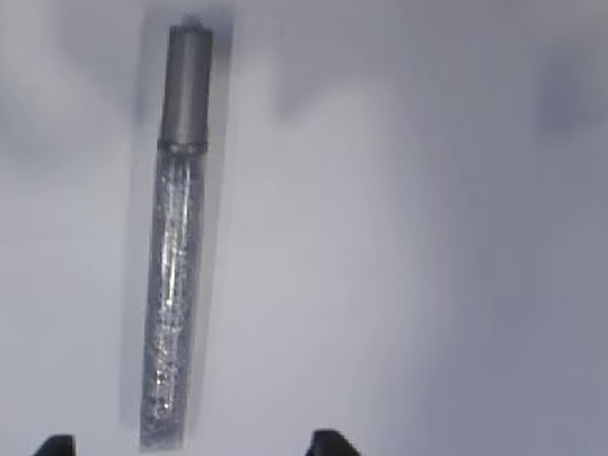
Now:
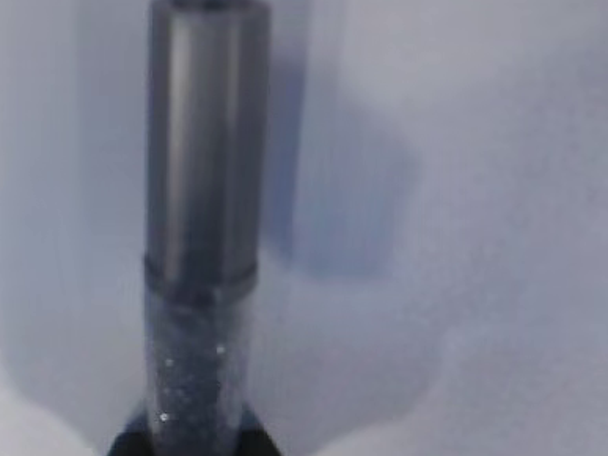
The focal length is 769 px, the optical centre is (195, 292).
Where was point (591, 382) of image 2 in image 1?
[363, 199]
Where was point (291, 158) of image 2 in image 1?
[204, 89]
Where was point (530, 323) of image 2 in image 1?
[326, 167]
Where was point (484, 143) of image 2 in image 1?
[286, 77]
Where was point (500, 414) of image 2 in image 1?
[323, 222]
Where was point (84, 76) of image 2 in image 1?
[112, 58]
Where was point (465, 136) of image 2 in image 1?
[277, 74]
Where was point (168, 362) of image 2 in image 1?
[155, 191]
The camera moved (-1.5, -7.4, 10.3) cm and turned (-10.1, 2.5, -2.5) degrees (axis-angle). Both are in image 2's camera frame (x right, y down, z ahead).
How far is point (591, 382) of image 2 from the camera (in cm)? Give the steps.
Same point in image 1: (363, 199)
Lens distortion: small
With the camera's turn undone = (363, 199) rotated by (10.1, -2.5, 2.5) degrees = (341, 66)
Disparity in y = 66 - 382 = -316 px
Pixels from centre = 66 - 292 = -226 px
Depth = (focal length · move down - pixels from centre · move ahead) / disparity = (769 · (-7.4) - (-226) · 10.3) / (-316) = (-5690.6 - (-2327.8)) / (-316) = -3362.8 / (-316) = 10.6 cm
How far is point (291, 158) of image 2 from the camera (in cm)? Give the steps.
Same point in image 1: (204, 89)
Lens distortion: small
With the camera's turn undone = (204, 89) rotated by (10.1, -2.5, 2.5) degrees = (182, -65)
Disparity in y = -65 - 158 = -223 px
Pixels from centre = -65 - 292 = -357 px
Depth = (focal length · move down - pixels from centre · move ahead) / disparity = (769 · (-7.4) - (-357) · 10.3) / (-223) = (-5690.6 - (-3677.1)) / (-223) = -2013.5 / (-223) = 9.0 cm
